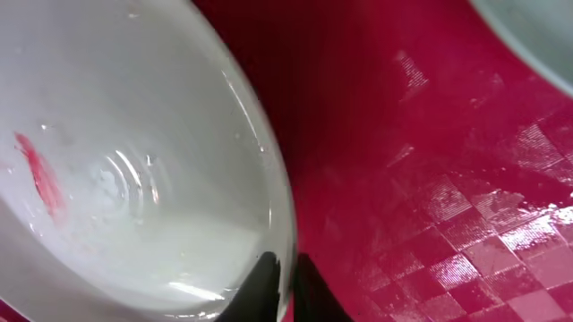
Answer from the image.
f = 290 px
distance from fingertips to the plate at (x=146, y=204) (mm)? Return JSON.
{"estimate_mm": 67}
